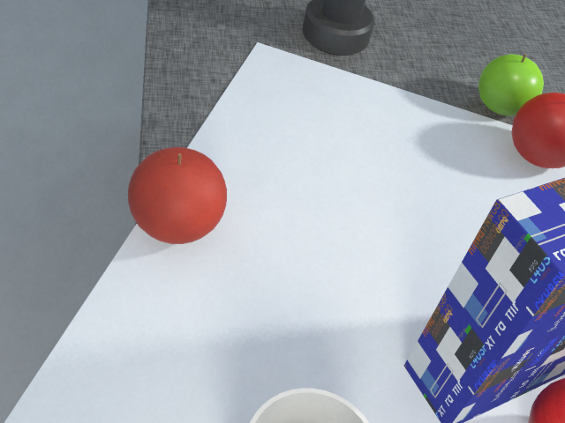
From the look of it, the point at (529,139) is 705 mm from the camera.
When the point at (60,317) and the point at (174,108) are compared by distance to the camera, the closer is the point at (174,108).
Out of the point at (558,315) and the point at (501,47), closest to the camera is the point at (558,315).
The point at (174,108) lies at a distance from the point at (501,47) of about 437 mm.
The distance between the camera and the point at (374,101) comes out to 775 mm.
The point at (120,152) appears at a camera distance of 1601 mm.
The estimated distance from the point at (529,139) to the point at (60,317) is 930 mm.
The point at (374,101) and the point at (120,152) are 953 mm apart.
